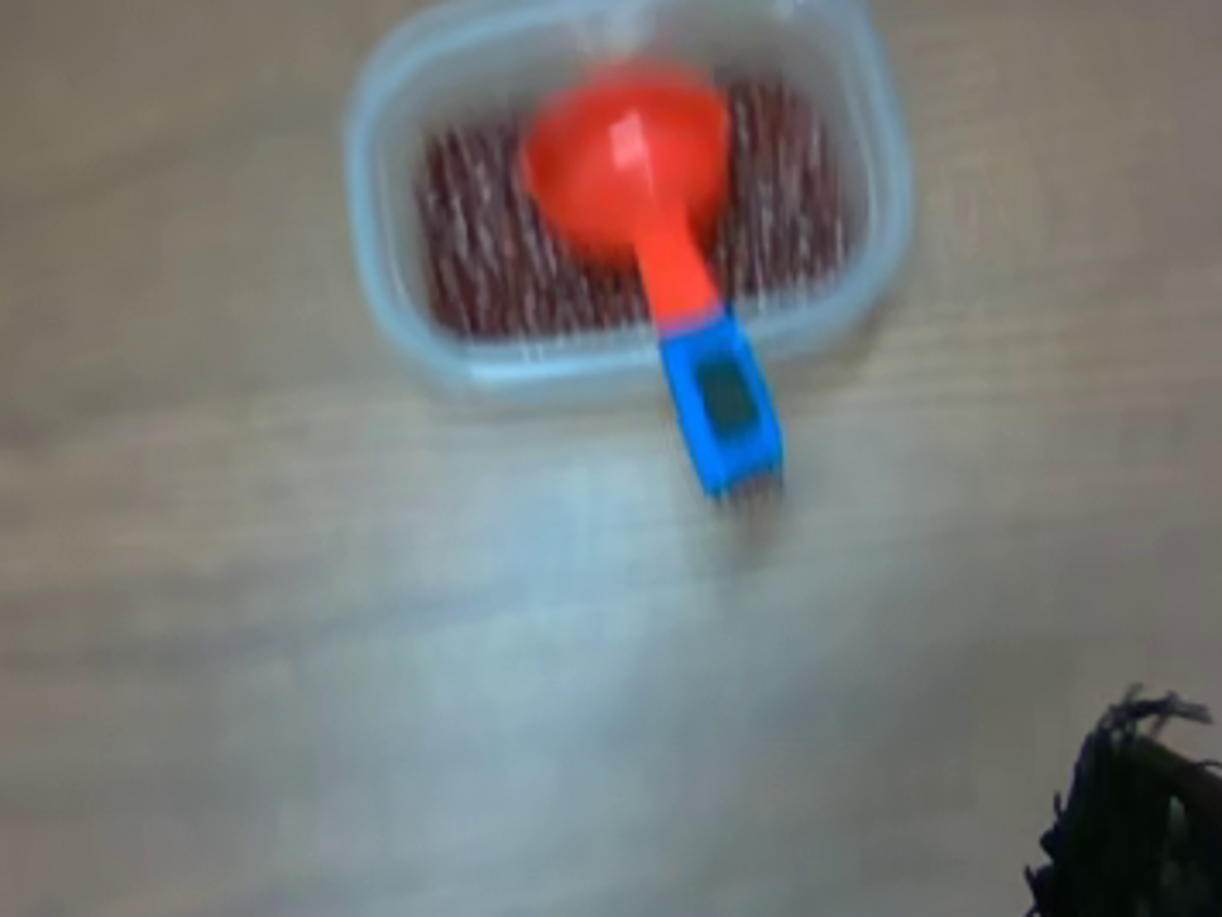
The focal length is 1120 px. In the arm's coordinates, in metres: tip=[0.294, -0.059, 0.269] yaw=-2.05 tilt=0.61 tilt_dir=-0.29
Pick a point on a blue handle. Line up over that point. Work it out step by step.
Blue handle: pixel (725, 410)
Going straight down, the gripper lands at: (645, 621)
Offset right in the picture ≈ 0.025 m
Offset up in the picture ≈ 0.058 m
Picture right, in the arm's axes = (cos(yaw), sin(yaw)) = (cos(-2.05), sin(-2.05)) = (-0.461, -0.887)
Picture up, in the arm's axes = (-sin(yaw), cos(yaw)) = (0.887, -0.461)
Move = offset right × picture right + offset up × picture up = 0.025 × (-0.461, -0.887) + 0.058 × (0.887, -0.461) = (0.040, -0.049) m
Goal = tip + move = (0.294, -0.059) + (0.040, -0.049) = (0.334, -0.108) m
Distance to move = √(0.040² + (-0.049)²) = 0.063 m
Lined up to begin with (within 0.02 m)? 0.063 ≥ 0.02, so no
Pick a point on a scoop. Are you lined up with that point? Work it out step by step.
Scoop: pixel (626, 139)
Going straight down, the gripper lands at: (645, 621)
Offset right in the picture ≈ -0.002 m
Offset up in the picture ≈ 0.150 m
Picture right, in the arm's axes = (cos(yaw), sin(yaw)) = (cos(-2.05), sin(-2.05)) = (-0.461, -0.887)
Picture up, in the arm's axes = (-sin(yaw), cos(yaw)) = (0.887, -0.461)
Move = offset right × picture right + offset up × picture up = -0.002 × (-0.461, -0.887) + 0.150 × (0.887, -0.461) = (0.134, -0.067) m
Goal = tip + move = (0.294, -0.059) + (0.134, -0.067) = (0.428, -0.126) m
Distance to move = √(0.134² + (-0.067)²) = 0.150 m
Lined up (within 0.02 m)? 0.150 ≥ 0.02, so no
